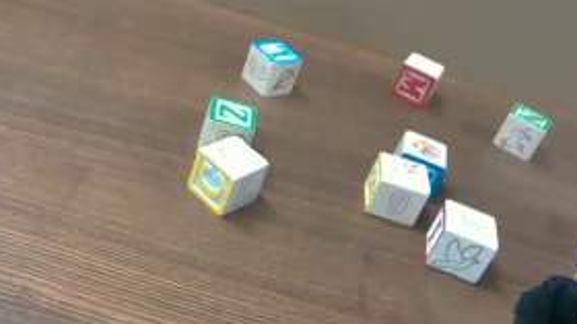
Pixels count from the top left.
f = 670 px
Side to side, the width of the airplane cube at (464, 232) is about 4 centimeters.
